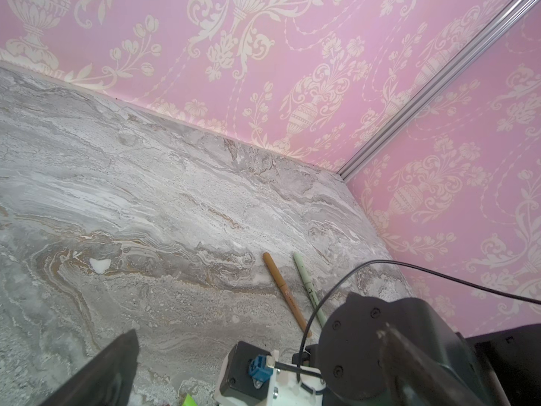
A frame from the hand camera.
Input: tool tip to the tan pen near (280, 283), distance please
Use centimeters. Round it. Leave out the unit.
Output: 33
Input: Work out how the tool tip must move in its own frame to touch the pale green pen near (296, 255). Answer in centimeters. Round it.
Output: right: 7, down: 22, forward: 32
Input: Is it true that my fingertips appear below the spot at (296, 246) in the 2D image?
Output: Yes.
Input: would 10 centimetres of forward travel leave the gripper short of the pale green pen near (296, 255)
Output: Yes.
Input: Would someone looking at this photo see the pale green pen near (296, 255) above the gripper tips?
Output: Yes.
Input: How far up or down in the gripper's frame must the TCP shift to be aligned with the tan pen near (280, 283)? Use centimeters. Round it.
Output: down: 21
